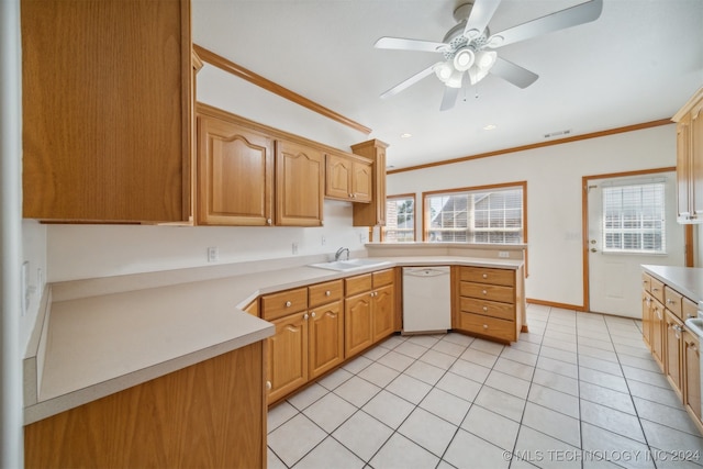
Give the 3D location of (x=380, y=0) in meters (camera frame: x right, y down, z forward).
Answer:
(0.17, -1.35, 1.52)

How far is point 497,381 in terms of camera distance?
2.09 meters

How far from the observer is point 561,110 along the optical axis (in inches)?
116

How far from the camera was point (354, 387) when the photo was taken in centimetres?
204

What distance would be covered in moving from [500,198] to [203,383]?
488 cm

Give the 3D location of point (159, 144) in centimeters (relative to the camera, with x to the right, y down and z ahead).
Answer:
(-56, -26, 77)

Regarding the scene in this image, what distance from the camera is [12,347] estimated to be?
0.51 meters

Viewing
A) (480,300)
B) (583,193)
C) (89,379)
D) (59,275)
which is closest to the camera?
(89,379)

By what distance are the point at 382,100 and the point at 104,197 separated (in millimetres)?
2549

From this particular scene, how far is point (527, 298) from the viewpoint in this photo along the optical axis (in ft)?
13.8

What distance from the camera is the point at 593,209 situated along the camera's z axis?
366 centimetres

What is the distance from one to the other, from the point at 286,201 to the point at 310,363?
4.20ft

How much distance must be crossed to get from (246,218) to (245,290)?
57cm

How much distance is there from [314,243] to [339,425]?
162 cm

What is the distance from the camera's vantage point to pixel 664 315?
6.36 ft

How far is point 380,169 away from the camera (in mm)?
3148

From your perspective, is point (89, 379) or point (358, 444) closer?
point (89, 379)

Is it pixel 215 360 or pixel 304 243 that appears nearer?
pixel 215 360

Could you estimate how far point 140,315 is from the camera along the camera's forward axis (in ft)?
3.78

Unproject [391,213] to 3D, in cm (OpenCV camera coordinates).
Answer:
(90, -47, 593)

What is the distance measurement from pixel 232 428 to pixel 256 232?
1588mm

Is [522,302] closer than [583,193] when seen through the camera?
Yes

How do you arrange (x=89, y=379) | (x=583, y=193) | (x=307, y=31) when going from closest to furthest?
(x=89, y=379), (x=307, y=31), (x=583, y=193)
